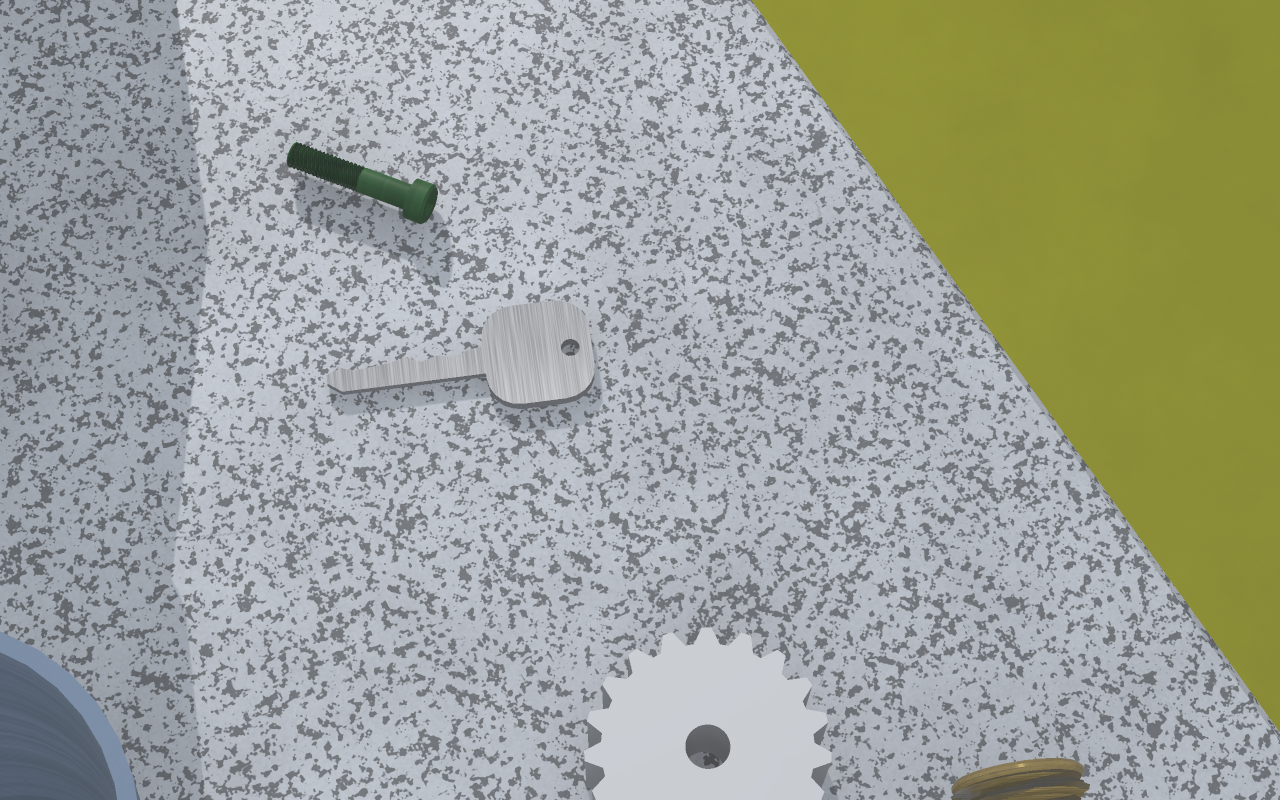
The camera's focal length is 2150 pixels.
> Which would the camera see as farther away: the point at (31, 711) or the point at (77, 668)?
point at (77, 668)
> Checking: how far is the point at (70, 759) from the bolt at (367, 182) (centimetres)? Leave out the unit.
15.0
> Checking: how far is the gear at (709, 718) from my camera right now (centimetres)? Leave out the unit.
41.0
> Give the depth of the bolt at (367, 182) relative to the camera. I need it in centimetres. Leave out the unit.
47.2
> please estimate depth for the point at (330, 779)
I need it in centimetres. Leave out the unit.
42.7
> Compared with the point at (70, 759), is the key at (503, 358) closer to the camera? True or false?
False.
> What is the Euclidean distance between the gear at (709, 718) and the key at (503, 358) (centimetres)? Leave out the unit.
9.6
> Where along the depth axis is the point at (891, 707), counting from the camera (centimetres)? Leave out the unit.
43.4
